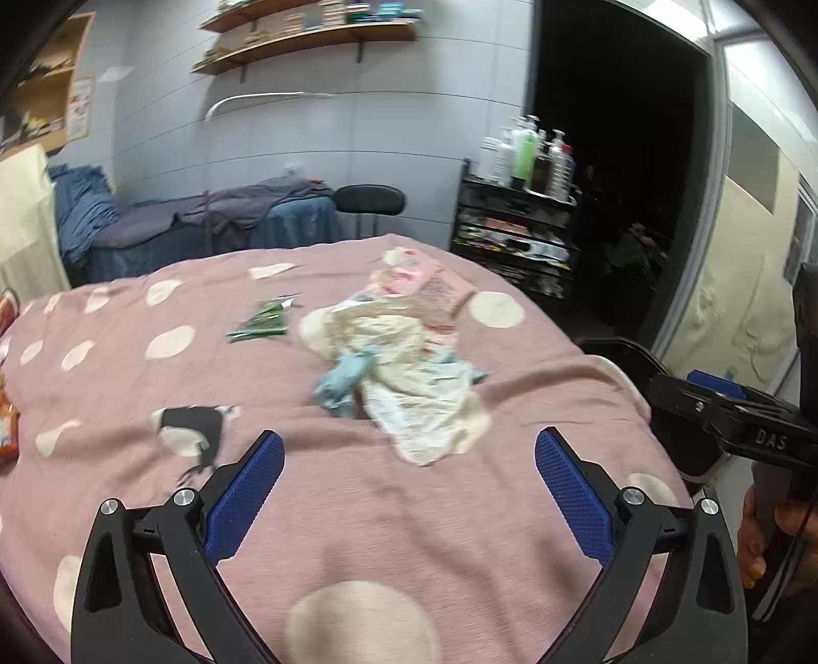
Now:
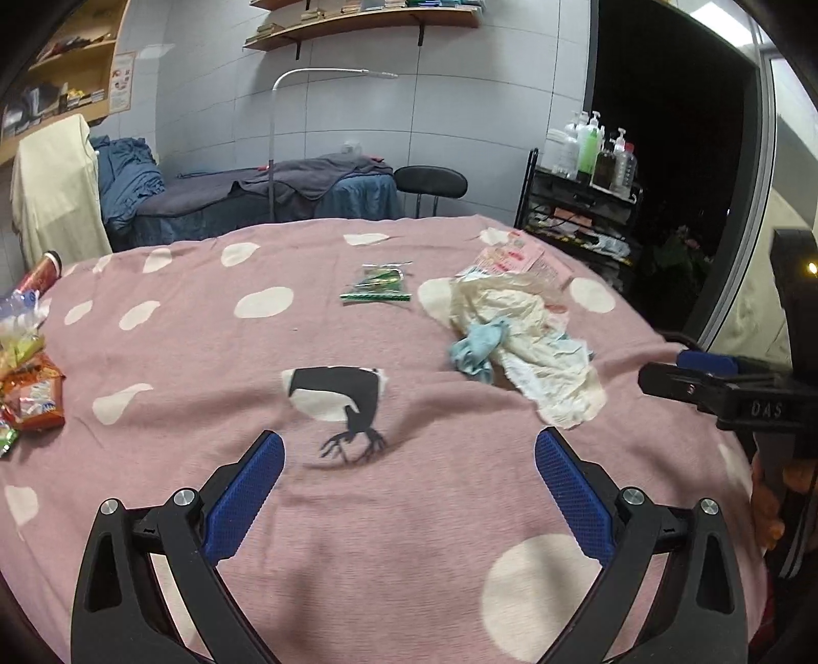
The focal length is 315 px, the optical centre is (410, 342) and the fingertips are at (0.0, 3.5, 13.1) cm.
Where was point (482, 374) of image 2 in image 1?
[342, 408]
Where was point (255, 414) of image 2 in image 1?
[137, 448]
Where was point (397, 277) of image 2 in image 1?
[281, 310]
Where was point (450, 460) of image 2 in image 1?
[278, 497]
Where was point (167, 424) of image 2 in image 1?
[83, 456]
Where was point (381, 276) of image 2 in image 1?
[269, 310]
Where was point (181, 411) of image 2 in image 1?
[90, 445]
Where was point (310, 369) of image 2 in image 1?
[175, 409]
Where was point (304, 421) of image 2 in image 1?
[170, 455]
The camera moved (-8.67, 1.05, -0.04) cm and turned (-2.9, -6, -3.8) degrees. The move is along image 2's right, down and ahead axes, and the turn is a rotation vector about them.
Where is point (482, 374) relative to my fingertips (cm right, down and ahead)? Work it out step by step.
Match in image 1: (342, 408)
Lens distortion: small
Corrected for the turn = (342, 408) rotated by (2.9, 6, 3.8) degrees = (373, 387)
Parallax in x = 373 - 482 = -109 px
Pixels from centre = 373 - 410 = -37 px
Depth = (focal length * move right - pixels from centre * move ahead) / parallax = (315 * (-8.67) - (-37) * (-0.04)) / (-109) = (-2731.05 - 1.48) / (-109) = -2732.53 / (-109) = 25.1 cm
Right of the camera: about 5.9 cm
Down from the camera: about 2.6 cm
Offset = (right, down, depth) - fingertips = (5.9, 2.6, 25.1) - (0.0, 3.5, 13.1) = (5.9, -0.9, 12.0) cm
Between the fingers? no
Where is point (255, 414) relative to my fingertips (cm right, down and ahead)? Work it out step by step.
Match in image 1: (137, 448)
Lens distortion: too large to triangulate
Estimated depth: about 17.6 cm
Right of the camera: about -9.6 cm
Down from the camera: about 4.5 cm
Offset = (right, down, depth) - fingertips = (-9.6, 4.5, 17.6) - (0.0, 3.5, 13.1) = (-9.6, 1.0, 4.5) cm
Between the fingers? no
